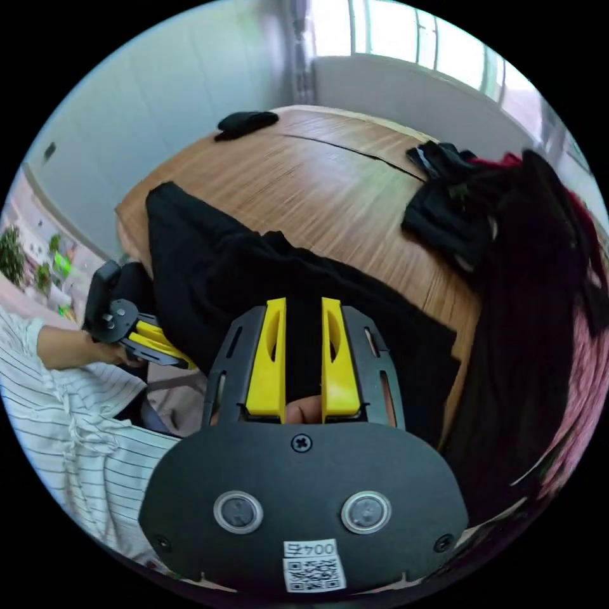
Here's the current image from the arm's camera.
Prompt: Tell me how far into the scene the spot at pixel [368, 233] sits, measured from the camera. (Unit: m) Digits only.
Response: 0.426

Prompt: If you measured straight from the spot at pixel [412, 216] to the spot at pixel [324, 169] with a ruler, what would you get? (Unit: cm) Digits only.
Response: 36.4

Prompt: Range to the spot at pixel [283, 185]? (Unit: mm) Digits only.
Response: 506

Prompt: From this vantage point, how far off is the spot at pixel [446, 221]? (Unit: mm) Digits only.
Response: 390

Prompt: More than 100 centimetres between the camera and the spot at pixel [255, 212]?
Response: No.

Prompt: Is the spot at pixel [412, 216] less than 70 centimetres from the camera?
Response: Yes.

